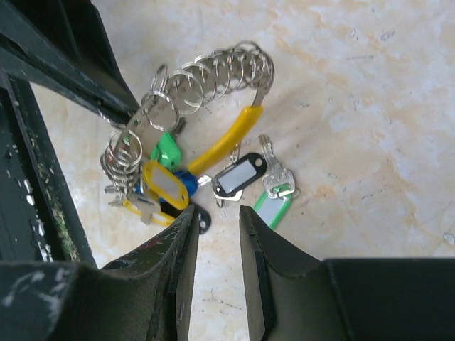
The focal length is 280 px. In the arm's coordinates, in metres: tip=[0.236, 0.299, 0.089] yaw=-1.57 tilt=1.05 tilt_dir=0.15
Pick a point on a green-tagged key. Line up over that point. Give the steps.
Green-tagged key: pixel (271, 209)
Where the gripper would land: (245, 212)
Offset right in the picture ≈ 0.021 m
Offset up in the picture ≈ 0.002 m
Picture right, in the arm's axes = (cos(yaw), sin(yaw)) = (cos(-1.57), sin(-1.57)) = (0.001, -1.000)
Picture up, in the arm's axes = (-sin(yaw), cos(yaw)) = (1.000, 0.001)
Move = offset right × picture right + offset up × picture up = 0.021 × (0.001, -1.000) + 0.002 × (1.000, 0.001) = (0.002, -0.021) m
Goal = tip + move = (0.236, 0.299) + (0.002, -0.021) = (0.238, 0.278) m
Length of the move = √(0.002² + (-0.021)²) = 0.021 m
Lined up already (within 0.02 m)? 0.021 ≥ 0.02, so no
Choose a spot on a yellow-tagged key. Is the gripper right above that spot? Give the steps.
Yellow-tagged key: pixel (160, 180)
Where the gripper would land: (245, 212)
Offset right in the picture ≈ -0.044 m
Offset up in the picture ≈ 0.019 m
Picture right, in the arm's axes = (cos(yaw), sin(yaw)) = (cos(-1.57), sin(-1.57)) = (0.001, -1.000)
Picture up, in the arm's axes = (-sin(yaw), cos(yaw)) = (1.000, 0.001)
Move = offset right × picture right + offset up × picture up = -0.044 × (0.001, -1.000) + 0.019 × (1.000, 0.001) = (0.019, 0.044) m
Goal = tip + move = (0.236, 0.299) + (0.019, 0.044) = (0.255, 0.343) m
Length of the move = √(0.019² + 0.044²) = 0.048 m
Lined up (within 0.02 m)? 0.048 ≥ 0.02, so no
